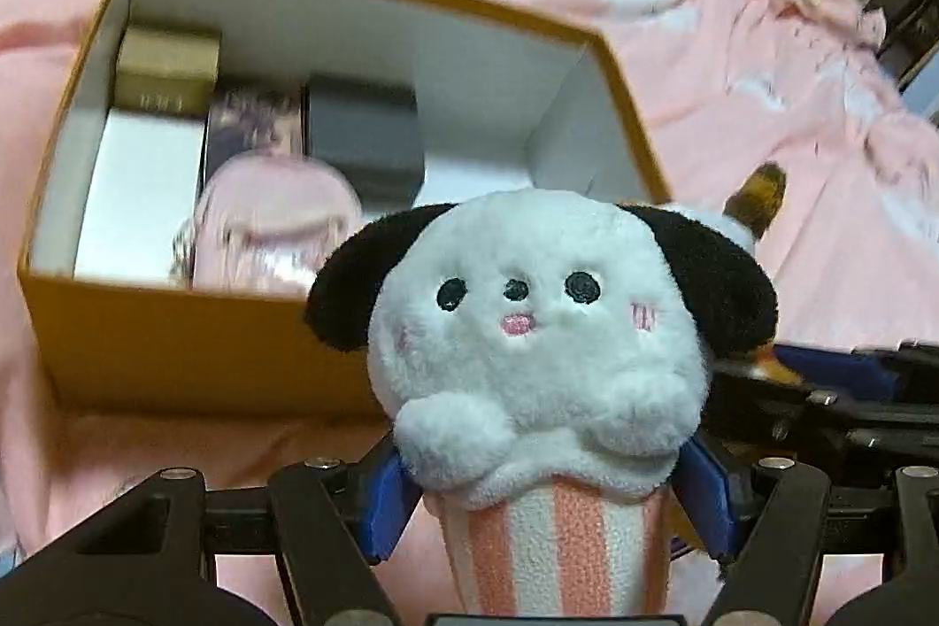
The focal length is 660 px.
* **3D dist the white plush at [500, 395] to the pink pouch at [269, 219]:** 203 mm
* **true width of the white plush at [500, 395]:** 68 mm
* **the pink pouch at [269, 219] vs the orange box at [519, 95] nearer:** the pink pouch
